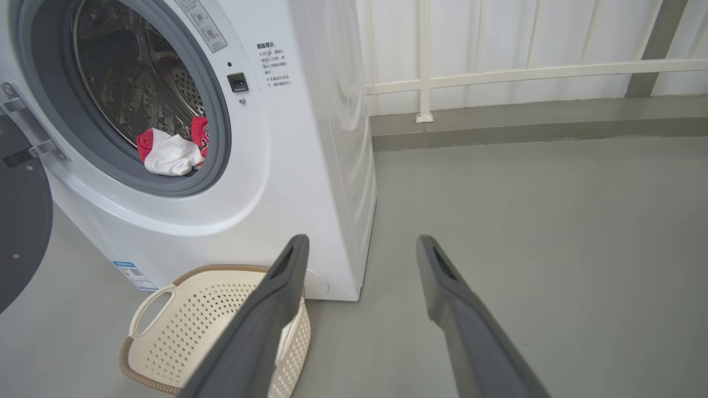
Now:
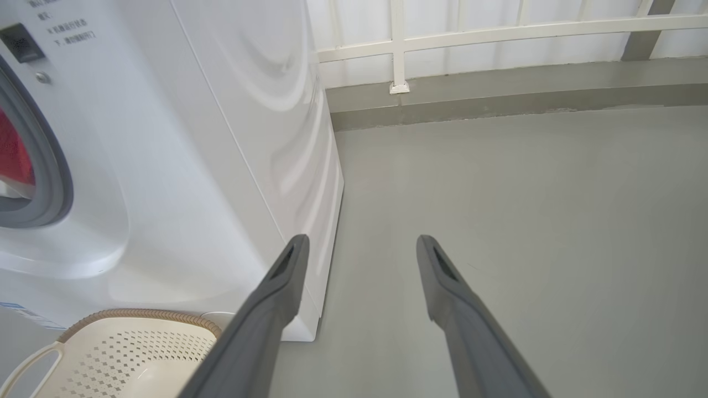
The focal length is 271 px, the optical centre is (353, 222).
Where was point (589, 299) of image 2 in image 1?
[579, 283]
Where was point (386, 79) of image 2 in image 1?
[413, 110]
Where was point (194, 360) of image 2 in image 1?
hidden
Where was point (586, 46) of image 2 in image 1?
[591, 85]
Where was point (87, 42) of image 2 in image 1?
[285, 86]
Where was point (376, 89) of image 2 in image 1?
[405, 119]
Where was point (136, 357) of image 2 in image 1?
[218, 309]
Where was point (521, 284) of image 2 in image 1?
[523, 271]
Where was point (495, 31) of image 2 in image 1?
[509, 73]
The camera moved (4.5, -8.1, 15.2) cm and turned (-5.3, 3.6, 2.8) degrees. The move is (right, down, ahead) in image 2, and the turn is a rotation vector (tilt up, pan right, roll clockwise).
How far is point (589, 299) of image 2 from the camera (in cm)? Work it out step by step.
Match in image 1: (579, 283)
Lens distortion: too large to triangulate
Depth by eye: about 46.3 cm
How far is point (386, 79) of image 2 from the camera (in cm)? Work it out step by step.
Match in image 1: (413, 110)
Lens distortion: small
Corrected for the turn = (413, 110) rotated by (5.3, -3.6, -2.8) degrees = (391, 78)
Disparity in x = 391 - 386 = 5 px, too small to triangulate
Depth by eye: about 114.2 cm
